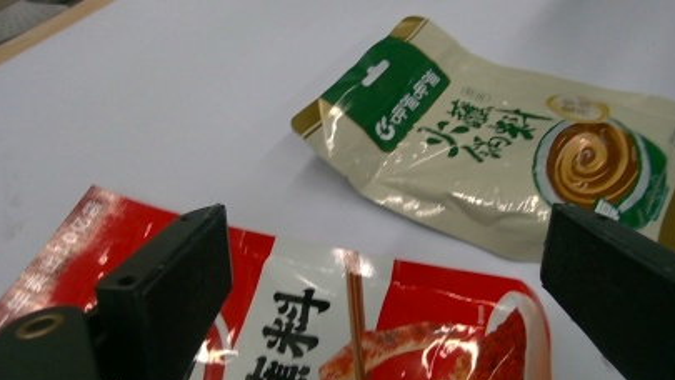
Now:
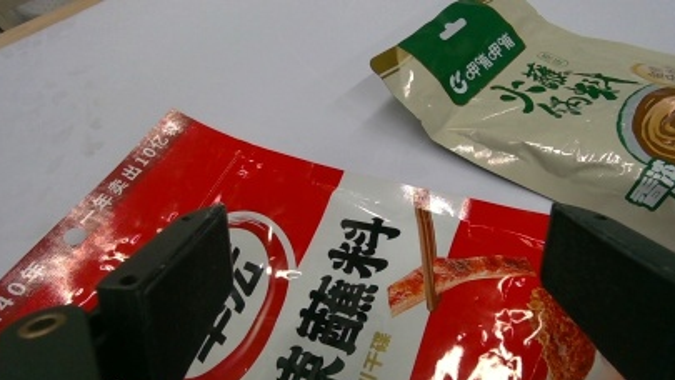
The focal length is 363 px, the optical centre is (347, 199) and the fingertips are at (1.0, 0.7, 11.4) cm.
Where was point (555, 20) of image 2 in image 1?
[477, 50]
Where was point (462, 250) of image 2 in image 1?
[391, 318]
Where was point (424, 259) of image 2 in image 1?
[353, 333]
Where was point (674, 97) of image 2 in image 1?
[583, 134]
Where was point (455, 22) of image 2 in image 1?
[378, 65]
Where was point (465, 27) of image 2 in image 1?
[388, 69]
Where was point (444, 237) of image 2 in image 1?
[373, 305]
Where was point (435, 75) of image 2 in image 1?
[360, 125]
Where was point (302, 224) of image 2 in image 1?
[235, 300]
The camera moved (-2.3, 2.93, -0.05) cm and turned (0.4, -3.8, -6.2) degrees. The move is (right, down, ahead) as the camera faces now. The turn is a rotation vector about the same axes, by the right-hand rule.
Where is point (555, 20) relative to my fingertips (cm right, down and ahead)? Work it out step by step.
Match in image 1: (477, 50)
Lens distortion: small
Without the rotation = (477, 50) rotated by (-0.4, 3.8, 6.2) degrees = (520, 65)
Parallax in y = 65 - 20 = 45 px
Pixels from centre = 65 - 199 = -134 px
Depth = (focal length × move down - pixels from centre × move ahead) / parallax = (363 × 2.93 - (-134) × (-0.05)) / 45 = (1063.59 - 6.7) / 45 = 1056.89 / 45 = 23.5 cm
Right of the camera ≈ 13.7 cm
Down from the camera ≈ -11.7 cm
From the fingertips = (right, down, depth) - fingertips = (13.7, -11.7, 23.5) - (1.0, 0.7, 11.4) = (12.7, -12.4, 12.1) cm
Between the fingers? no
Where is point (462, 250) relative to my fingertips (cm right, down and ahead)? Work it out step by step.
Match in image 1: (391, 318)
Lens distortion: small
Without the rotation = (391, 318) rotated by (-0.4, 3.8, 6.2) degrees = (402, 327)
Parallax in y = 327 - 250 = 77 px
Pixels from centre = 327 - 199 = 128 px
Depth = (focal length × move down - pixels from centre × move ahead) / parallax = (363 × 2.93 - 128 × (-0.05)) / 77 = (1063.59 - (-6.4)) / 77 = 1069.99 / 77 = 13.9 cm
Right of the camera = (x - centre x) × depth / focal length = (462 - 347) × 13.9 / 363 = 4.4 cm
Down from the camera = (y - centre y) × depth / focal length = (250 - 199) × 13.9 / 363 = 2.0 cm
From the fingertips = (right, down, depth) - fingertips = (4.4, 2.0, 13.9) - (1.0, 0.7, 11.4) = (3.4, 1.3, 2.5) cm
Between the fingers? no
